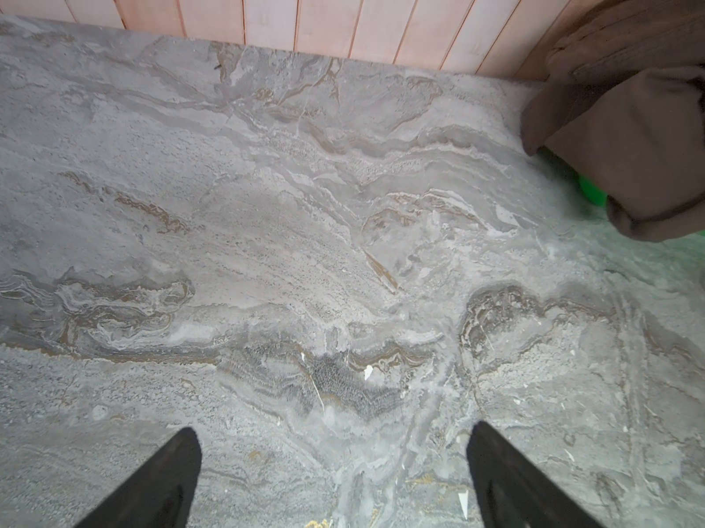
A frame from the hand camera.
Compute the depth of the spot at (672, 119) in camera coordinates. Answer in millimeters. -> 299 mm
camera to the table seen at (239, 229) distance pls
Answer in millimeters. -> 285 mm
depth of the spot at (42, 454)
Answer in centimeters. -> 19.3 cm
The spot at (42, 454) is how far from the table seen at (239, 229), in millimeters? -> 214 mm
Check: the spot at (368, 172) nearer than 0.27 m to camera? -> nope
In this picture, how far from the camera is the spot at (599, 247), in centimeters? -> 40.8 cm
